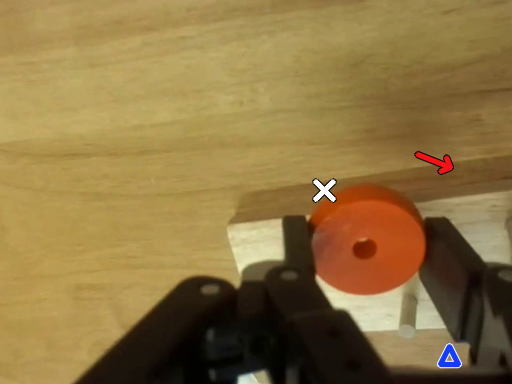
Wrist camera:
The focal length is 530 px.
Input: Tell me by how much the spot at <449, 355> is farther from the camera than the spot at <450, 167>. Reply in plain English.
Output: Close to 3.0 centimetres.
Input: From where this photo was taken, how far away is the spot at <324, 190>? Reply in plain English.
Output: I'd estimate 21.2 centimetres.
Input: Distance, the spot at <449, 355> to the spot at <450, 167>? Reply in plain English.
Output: Estimated: 8.4 centimetres.
